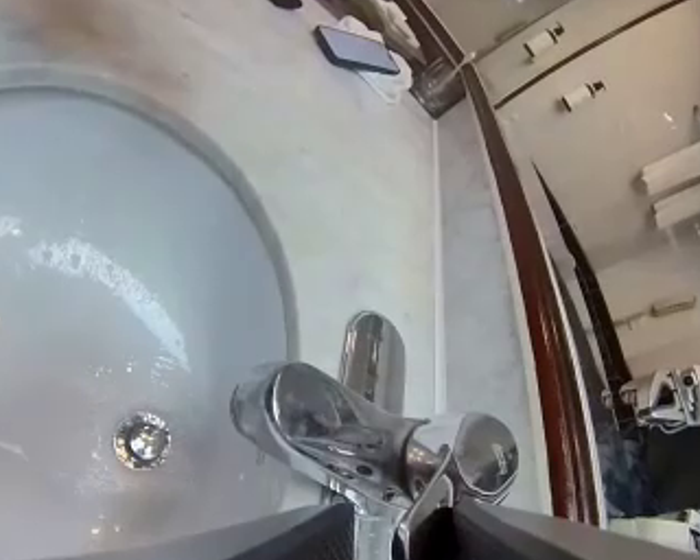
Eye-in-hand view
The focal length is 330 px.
> So how far is the faucet @ (x=355, y=405) from the point at (x=528, y=55)? Give it in centimetres. Reply in plain English.
Just about 136.9cm.
> Distance of the point at (x=624, y=239) relative to the point at (x=368, y=178)? Give it in centimetres. Reply in plain English.
159.8cm or so.
> What's the depth of the faucet @ (x=355, y=405) in this frame? Give it in centimetres. Reply in plain English.
Approximately 13.4cm.
> how about the point at (x=567, y=484), is it farther than 30cm from the camera
(yes/no)
No
